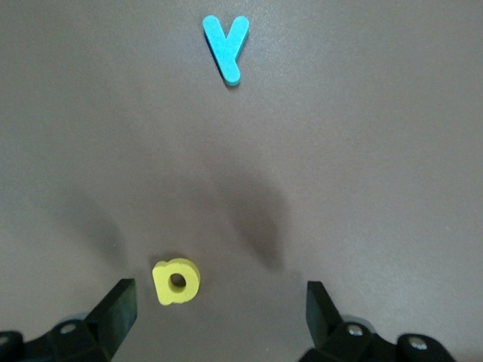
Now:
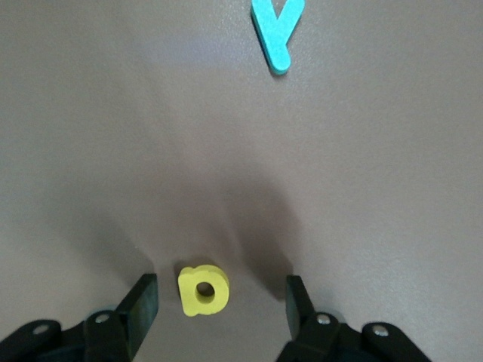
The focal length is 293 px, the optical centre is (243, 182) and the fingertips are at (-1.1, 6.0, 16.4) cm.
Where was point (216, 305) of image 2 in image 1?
[187, 293]
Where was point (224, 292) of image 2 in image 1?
[194, 282]
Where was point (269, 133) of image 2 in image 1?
[228, 138]
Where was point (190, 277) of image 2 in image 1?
[163, 270]
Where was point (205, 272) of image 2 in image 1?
[176, 265]
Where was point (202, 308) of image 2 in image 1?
[175, 297]
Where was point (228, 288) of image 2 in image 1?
[198, 278]
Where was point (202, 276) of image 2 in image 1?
[174, 268]
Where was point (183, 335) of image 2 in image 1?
[160, 322]
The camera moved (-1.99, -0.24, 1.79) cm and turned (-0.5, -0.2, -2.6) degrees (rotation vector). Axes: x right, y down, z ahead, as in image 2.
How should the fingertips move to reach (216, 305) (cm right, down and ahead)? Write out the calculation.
Match in image 1: (187, 293)
Lens distortion: small
With the camera's turn undone = (187, 293) rotated by (0.5, 0.2, 2.6) degrees = (183, 287)
Disparity in x = 183 − 216 = -33 px
Pixels from centre = 183 − 243 = -60 px
Depth = (focal length × move right − pixels from centre × move ahead) / disparity = (293 × (-1.99) − (-60) × 1.79) / (-33) = (-583.07 − (-107.4)) / (-33) = -475.67 / (-33) = 14.4 cm
Right of the camera = (x − centre x) × depth / focal length = (216 − 243) × 14.4 / 293 = -1.3 cm
Down from the camera = (y − centre y) × depth / focal length = (305 − 182) × 14.4 / 293 = 6.0 cm
Offset = (right, down, depth) − fingertips = (-1.3, 6.0, 14.4) − (-1.1, 6.0, 16.4) = (-0.2, 0.0, -2.0) cm
Would closing now pinch that exact spot? yes
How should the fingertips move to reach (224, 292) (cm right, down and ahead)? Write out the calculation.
Match in image 1: (194, 282)
Lens distortion: small
With the camera's turn undone = (194, 282) rotated by (0.5, 0.2, 2.6) degrees = (191, 277)
Disparity in x = 191 − 224 = -33 px
Pixels from centre = 191 − 243 = -52 px
Depth = (focal length × move right − pixels from centre × move ahead) / disparity = (293 × (-1.99) − (-52) × 1.79) / (-33) = (-583.07 − (-93.08)) / (-33) = -489.99 / (-33) = 14.8 cm
Right of the camera = (x − centre x) × depth / focal length = (224 − 243) × 14.8 / 293 = -1.0 cm
Down from the camera = (y − centre y) × depth / focal length = (292 − 182) × 14.8 / 293 = 5.6 cm
Offset = (right, down, depth) − fingertips = (-1.0, 5.6, 14.8) − (-1.1, 6.0, 16.4) = (0.1, -0.4, -1.6) cm
Would closing now pinch that exact spot? yes
